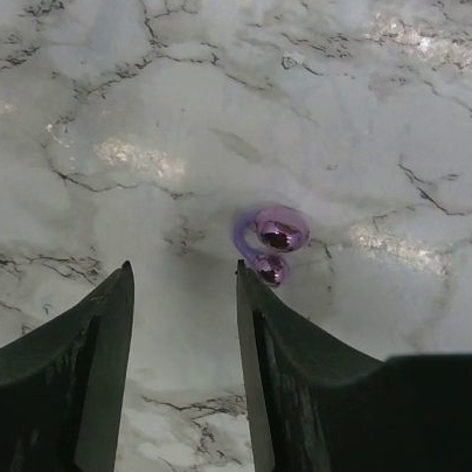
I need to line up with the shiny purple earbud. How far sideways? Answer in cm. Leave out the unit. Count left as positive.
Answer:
-3.4
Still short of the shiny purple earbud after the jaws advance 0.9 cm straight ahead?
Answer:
yes
